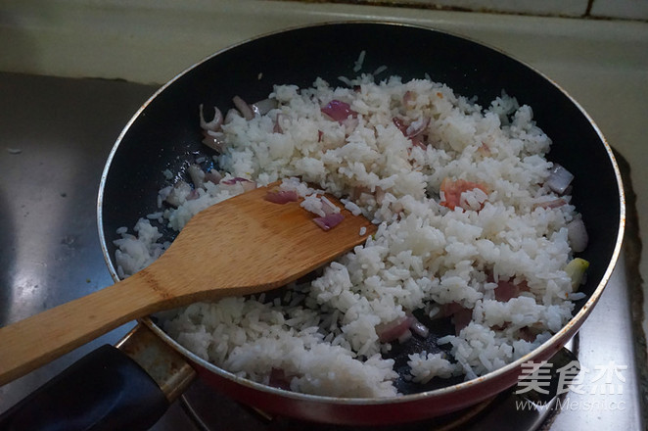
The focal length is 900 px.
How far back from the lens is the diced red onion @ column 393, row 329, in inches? 17 in
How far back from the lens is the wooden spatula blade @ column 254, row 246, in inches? 17 in
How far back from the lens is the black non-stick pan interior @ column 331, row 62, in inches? 21 in
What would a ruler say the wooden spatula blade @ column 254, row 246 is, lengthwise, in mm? 110 mm
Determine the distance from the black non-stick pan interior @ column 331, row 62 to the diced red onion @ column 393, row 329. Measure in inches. 7 in
